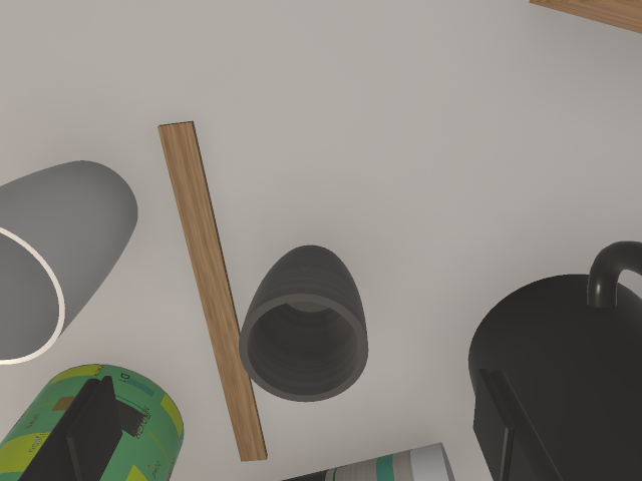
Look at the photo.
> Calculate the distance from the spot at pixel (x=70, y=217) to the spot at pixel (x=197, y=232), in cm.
6.1
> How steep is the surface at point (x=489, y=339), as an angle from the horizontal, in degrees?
87
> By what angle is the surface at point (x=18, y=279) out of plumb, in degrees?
3
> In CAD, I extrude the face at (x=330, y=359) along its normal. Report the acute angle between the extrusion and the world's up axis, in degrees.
87
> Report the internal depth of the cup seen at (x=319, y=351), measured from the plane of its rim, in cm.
4.9
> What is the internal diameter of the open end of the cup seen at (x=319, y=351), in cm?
3.9
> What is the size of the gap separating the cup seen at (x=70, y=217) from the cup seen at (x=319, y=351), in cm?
5.1
